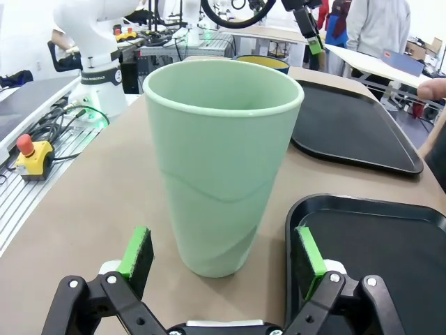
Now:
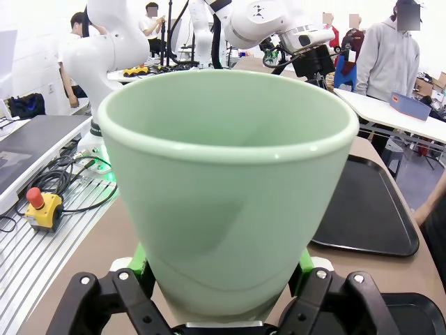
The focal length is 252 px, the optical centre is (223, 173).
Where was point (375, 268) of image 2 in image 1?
[381, 182]
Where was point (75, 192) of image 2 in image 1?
[66, 142]
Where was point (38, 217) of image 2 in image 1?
[28, 164]
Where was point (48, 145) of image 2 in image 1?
[38, 103]
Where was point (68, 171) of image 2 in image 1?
[59, 122]
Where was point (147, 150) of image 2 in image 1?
moved
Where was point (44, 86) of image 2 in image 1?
[32, 64]
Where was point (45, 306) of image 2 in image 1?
[27, 231]
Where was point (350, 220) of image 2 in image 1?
[349, 139]
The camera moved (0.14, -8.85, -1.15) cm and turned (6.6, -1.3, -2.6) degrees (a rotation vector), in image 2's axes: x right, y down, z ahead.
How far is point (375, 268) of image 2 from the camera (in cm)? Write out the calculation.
In image 1: (381, 182)
Lens distortion: too large to triangulate
Depth ≈ 32.8 cm
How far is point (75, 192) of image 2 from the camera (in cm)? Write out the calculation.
In image 1: (66, 142)
Lens distortion: too large to triangulate
Depth ≈ 62.4 cm
